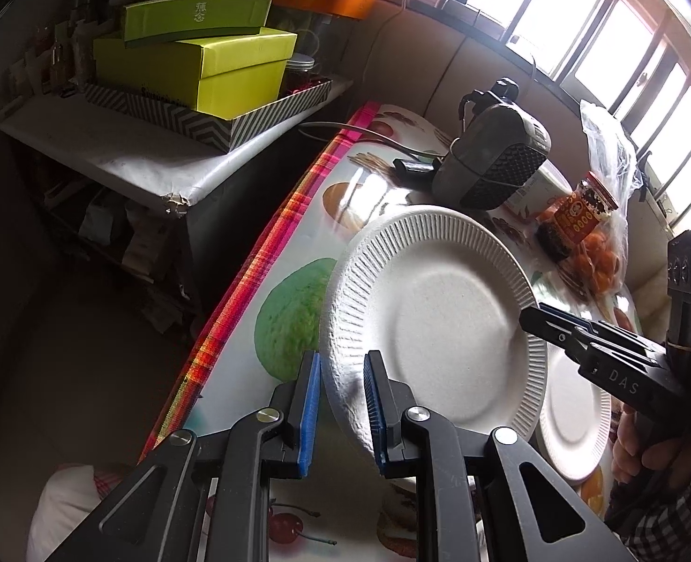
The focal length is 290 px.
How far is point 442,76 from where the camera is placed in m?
0.44

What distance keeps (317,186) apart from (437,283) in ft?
0.44

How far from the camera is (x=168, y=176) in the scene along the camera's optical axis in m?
0.20

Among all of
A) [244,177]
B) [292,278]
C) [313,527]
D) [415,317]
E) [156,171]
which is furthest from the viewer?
[244,177]

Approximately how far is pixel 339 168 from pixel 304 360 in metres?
0.21

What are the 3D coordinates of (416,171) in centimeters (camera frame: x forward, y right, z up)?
(28.7, 7.6, 11.7)

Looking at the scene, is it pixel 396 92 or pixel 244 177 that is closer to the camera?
pixel 244 177

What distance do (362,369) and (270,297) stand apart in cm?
7.4

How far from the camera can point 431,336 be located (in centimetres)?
15.9

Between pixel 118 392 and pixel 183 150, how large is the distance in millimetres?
682

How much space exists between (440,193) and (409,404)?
0.24m

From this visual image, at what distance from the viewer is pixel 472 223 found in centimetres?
18.7

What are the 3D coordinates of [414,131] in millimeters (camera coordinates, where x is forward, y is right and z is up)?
(384, 104, 225)

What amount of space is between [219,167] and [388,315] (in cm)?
19.8

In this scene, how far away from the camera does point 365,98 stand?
51.2 cm

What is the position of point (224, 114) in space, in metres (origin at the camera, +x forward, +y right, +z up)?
(0.252, -0.128, 0.179)

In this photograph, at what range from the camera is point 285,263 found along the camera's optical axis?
0.19 m

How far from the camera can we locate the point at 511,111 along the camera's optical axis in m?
0.19

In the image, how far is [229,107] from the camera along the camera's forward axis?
0.824 feet

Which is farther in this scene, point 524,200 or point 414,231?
point 524,200

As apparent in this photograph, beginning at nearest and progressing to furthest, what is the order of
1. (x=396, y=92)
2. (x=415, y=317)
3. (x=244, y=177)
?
(x=415, y=317), (x=244, y=177), (x=396, y=92)

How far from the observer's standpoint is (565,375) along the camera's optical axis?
212 millimetres

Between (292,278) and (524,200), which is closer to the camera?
(292,278)
